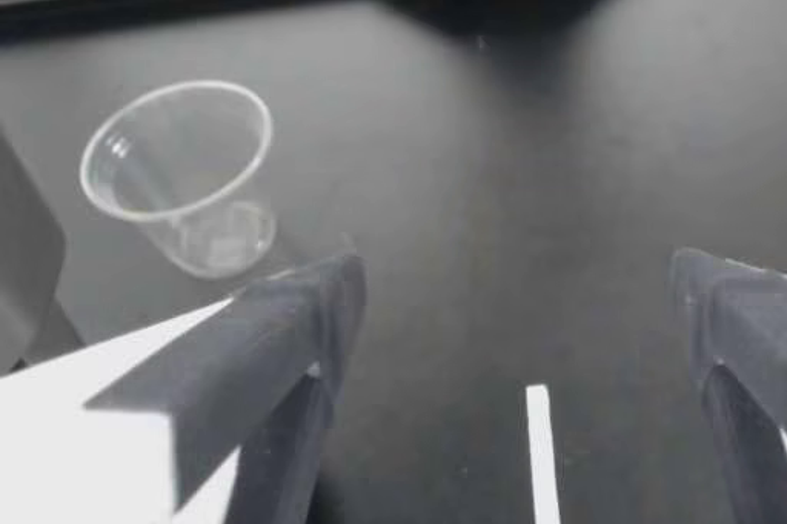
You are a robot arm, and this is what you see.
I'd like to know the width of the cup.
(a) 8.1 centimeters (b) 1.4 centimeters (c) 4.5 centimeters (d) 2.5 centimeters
a
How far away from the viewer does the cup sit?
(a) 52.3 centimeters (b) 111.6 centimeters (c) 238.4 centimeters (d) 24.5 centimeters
a
